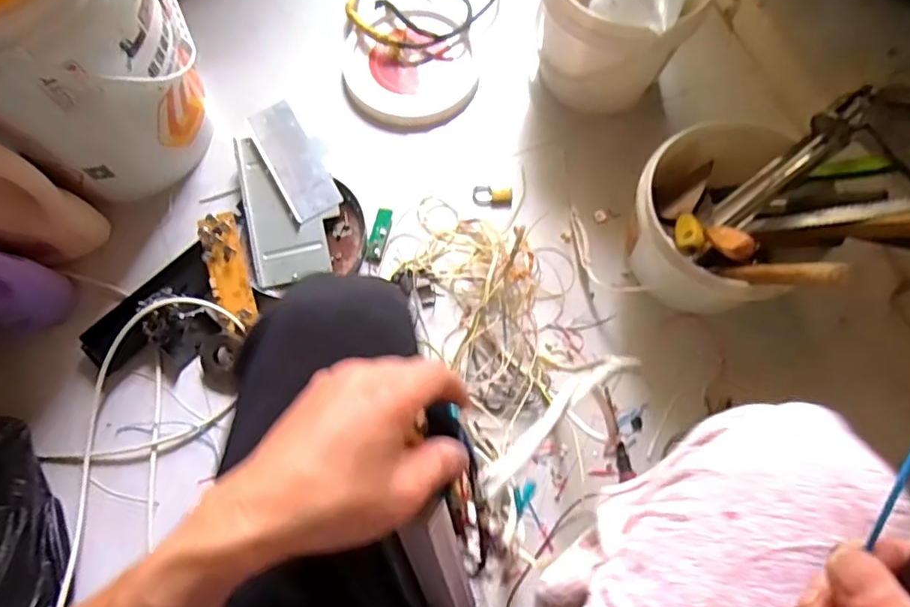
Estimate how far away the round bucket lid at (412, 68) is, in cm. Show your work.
Opposite edges: (342, 67), (478, 67)
Actual size: about 22.4 cm
Size in pixels = 478 - 342 = 136 px
Focal length: about 590 px
Distance = focal length * actual size / size in pixels = 590 * 22.4 / 136 = 97.2 cm
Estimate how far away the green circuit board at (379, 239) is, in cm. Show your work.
Opposite edges: (386, 208), (370, 264)
Actual size: about 8.6 cm
Size in pixels = sqrt((386 - 370)^2 + (264 - 208)^2) = 58 px
Distance = focal length * actual size / size in pixels = 590 * 8.6 / 58 = 87.5 cm
